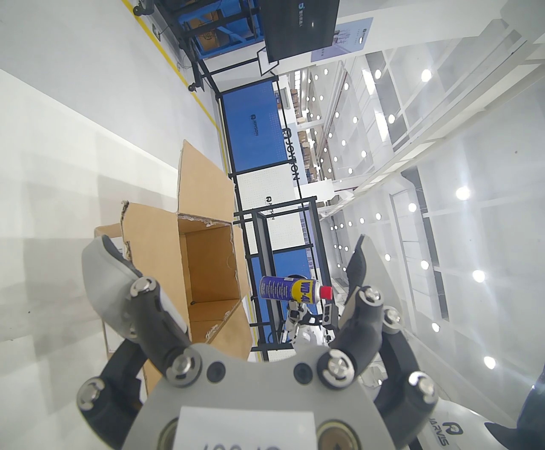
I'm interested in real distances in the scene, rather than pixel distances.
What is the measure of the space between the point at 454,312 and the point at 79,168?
5.688m

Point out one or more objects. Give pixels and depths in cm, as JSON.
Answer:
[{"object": "far-off spray can", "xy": [293, 289], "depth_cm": 52.8}, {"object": "box", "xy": [208, 263], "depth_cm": 61.6}]

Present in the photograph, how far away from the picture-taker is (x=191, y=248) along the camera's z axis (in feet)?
2.057

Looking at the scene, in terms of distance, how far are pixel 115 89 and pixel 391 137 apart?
4990 millimetres

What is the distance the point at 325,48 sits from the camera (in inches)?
112.87

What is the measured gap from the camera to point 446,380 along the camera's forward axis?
3.783 meters

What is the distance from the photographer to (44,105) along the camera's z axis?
0.914 feet

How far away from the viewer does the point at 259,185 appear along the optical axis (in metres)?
3.425

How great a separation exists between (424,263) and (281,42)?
15.906ft

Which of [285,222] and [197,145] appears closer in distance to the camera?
[197,145]

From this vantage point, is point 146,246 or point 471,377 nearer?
point 146,246

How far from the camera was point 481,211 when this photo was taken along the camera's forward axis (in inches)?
125.64

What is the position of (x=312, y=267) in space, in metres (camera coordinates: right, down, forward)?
(0.843, 0.623, 3.286)

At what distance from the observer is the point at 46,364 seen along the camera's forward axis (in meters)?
0.231

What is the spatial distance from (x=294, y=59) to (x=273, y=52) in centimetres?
84.2

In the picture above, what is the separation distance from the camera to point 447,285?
12.723 ft

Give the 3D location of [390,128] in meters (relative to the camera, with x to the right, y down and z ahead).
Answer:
(2.825, -2.163, 4.286)
